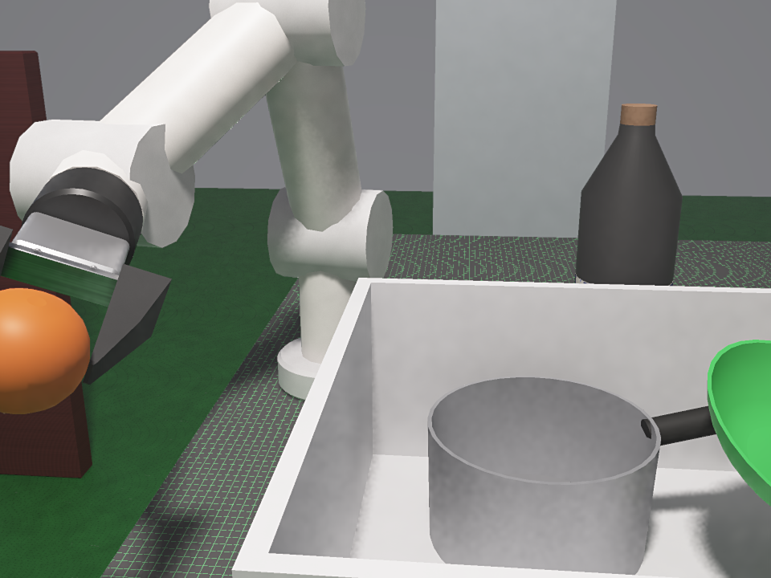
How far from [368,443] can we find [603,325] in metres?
0.227

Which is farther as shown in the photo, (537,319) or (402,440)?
(402,440)

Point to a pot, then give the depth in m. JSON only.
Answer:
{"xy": [551, 449], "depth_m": 0.699}

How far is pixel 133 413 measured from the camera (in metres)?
2.235

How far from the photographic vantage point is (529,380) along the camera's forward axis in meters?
0.686

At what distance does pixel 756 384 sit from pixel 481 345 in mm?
219

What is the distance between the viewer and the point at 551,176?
8.406 ft

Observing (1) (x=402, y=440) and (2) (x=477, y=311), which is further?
(1) (x=402, y=440)

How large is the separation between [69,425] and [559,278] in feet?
3.972

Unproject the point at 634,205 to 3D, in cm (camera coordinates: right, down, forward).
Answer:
(21.3, -7.1, 69.5)

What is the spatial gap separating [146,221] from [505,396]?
325mm

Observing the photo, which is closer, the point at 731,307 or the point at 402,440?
the point at 731,307

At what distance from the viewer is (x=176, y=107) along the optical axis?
0.640 m

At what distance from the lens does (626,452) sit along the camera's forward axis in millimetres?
647

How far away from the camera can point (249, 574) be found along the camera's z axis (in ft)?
1.095

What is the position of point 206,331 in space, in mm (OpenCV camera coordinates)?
(-620, 146, 2821)

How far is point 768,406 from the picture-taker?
599 millimetres

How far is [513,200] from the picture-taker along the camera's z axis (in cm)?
259.8
